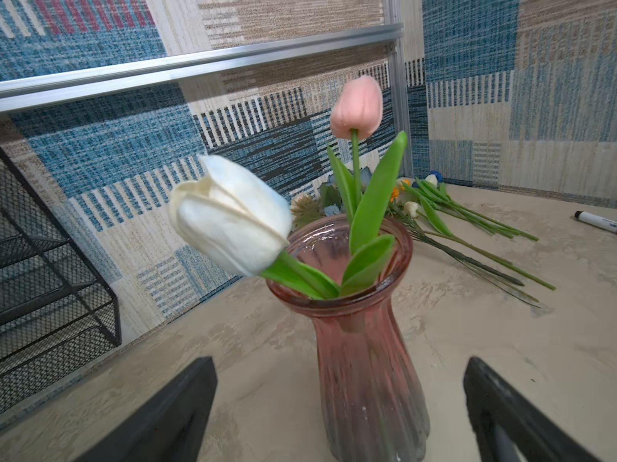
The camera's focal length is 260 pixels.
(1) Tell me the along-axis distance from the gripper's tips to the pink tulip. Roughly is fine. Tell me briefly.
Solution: Around 126 mm to go.
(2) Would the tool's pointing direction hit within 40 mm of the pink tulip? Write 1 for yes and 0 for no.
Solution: 0
